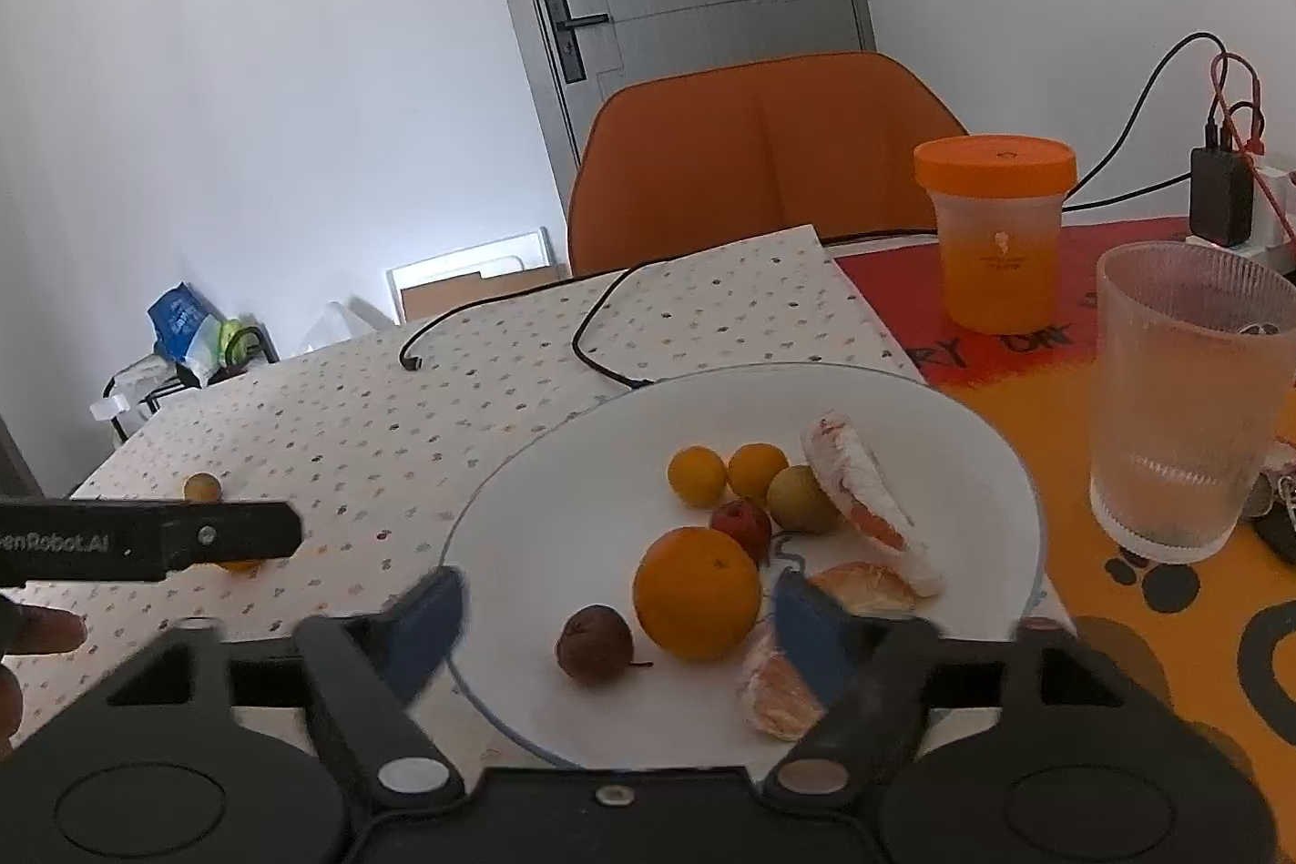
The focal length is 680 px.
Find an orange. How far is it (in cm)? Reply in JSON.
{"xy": [694, 590], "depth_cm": 19.6}
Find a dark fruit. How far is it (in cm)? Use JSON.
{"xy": [593, 652], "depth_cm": 19.8}
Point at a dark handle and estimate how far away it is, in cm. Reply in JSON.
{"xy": [557, 6], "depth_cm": 142.2}
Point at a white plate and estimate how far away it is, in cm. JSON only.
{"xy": [557, 533], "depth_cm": 26.0}
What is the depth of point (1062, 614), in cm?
18.0
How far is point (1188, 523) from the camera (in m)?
0.17
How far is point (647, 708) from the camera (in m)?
0.19
